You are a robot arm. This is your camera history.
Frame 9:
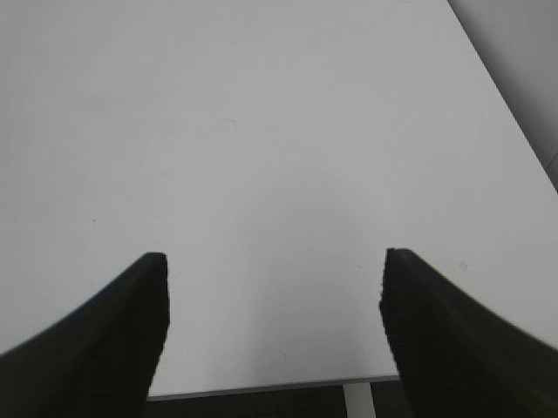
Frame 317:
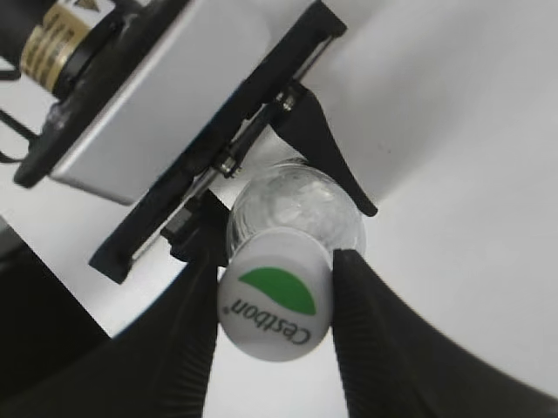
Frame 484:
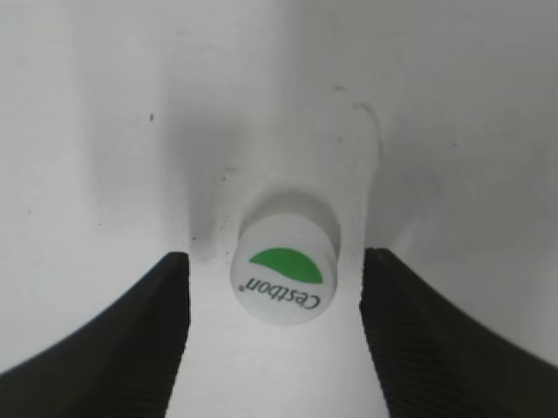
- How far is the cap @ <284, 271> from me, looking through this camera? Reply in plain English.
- By my estimate, the cap @ <284, 271> is 11.8 centimetres from the camera.
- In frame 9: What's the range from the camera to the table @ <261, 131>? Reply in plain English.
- The table @ <261, 131> sits 47.3 centimetres from the camera.
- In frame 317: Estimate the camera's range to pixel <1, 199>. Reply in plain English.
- The camera sees pixel <1, 199> at a depth of 30.9 centimetres.
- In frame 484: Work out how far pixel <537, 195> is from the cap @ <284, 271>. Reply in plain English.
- Taking depth into account, pixel <537, 195> and the cap @ <284, 271> are 7.1 centimetres apart.
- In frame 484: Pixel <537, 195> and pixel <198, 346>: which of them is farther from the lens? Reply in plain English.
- Ranking pixel <537, 195> and pixel <198, 346> by depth, the farther comes out as pixel <198, 346>.
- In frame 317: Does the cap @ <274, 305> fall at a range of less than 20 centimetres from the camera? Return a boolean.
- True
